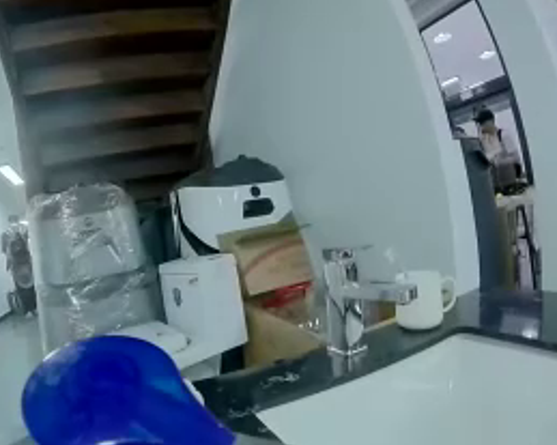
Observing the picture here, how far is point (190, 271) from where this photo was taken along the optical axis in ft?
3.569

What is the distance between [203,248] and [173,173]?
1.210 metres

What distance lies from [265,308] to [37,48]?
5.575 feet

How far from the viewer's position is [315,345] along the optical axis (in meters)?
0.880

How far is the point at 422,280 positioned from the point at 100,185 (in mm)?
1289

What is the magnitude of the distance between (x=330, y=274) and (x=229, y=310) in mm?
647

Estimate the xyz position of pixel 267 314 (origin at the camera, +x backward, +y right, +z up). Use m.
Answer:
(-1.107, -0.025, -0.308)

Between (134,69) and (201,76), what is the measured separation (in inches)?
17.21

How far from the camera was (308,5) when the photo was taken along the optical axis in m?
1.406

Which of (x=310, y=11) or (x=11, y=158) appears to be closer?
(x=310, y=11)

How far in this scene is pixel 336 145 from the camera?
146.8 centimetres

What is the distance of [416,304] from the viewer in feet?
2.014

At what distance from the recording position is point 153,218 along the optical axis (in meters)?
1.883

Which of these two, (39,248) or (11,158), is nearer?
(39,248)

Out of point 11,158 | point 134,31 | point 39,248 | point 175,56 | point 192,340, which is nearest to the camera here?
point 192,340

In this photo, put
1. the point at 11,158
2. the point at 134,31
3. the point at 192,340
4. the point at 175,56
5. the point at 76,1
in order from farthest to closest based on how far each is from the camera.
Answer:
the point at 11,158, the point at 175,56, the point at 134,31, the point at 76,1, the point at 192,340

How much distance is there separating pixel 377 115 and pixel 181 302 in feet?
3.263

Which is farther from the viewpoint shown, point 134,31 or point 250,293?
point 134,31

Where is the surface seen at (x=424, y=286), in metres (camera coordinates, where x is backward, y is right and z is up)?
(-0.612, 0.265, -0.106)

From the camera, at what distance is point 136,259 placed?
1.332 metres

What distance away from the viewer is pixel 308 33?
1453mm

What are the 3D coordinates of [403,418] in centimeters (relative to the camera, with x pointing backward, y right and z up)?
(-36.3, 16.0, -21.4)

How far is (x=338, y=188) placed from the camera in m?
1.500
